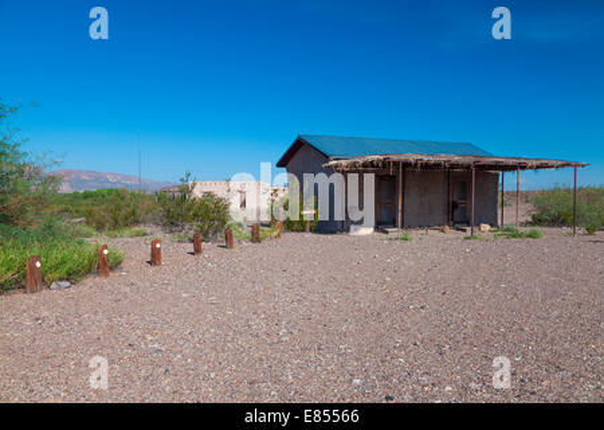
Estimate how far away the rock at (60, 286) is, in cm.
704.9
